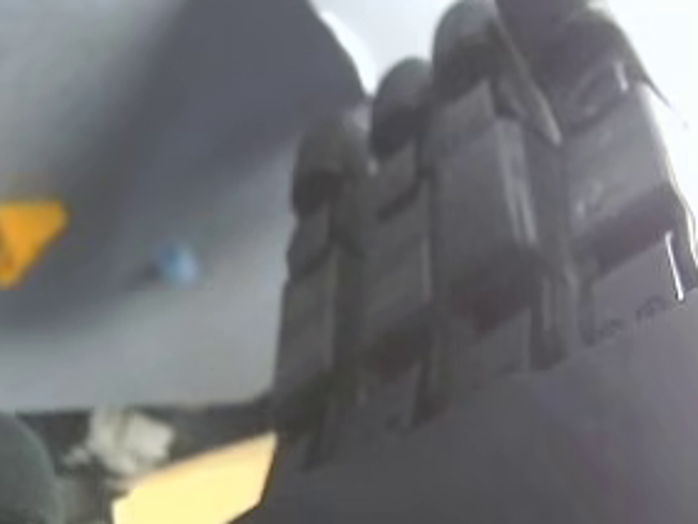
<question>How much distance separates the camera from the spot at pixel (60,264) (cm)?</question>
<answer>41.9 centimeters</answer>
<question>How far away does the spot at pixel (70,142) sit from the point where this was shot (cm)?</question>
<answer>33.5 centimeters</answer>
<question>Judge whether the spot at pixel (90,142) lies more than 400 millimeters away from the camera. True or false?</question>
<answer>false</answer>
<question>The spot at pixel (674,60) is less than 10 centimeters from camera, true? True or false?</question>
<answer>false</answer>
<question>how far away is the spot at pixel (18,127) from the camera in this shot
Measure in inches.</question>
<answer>12.2 inches</answer>
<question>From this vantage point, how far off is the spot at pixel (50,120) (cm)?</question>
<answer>31.6 centimeters</answer>
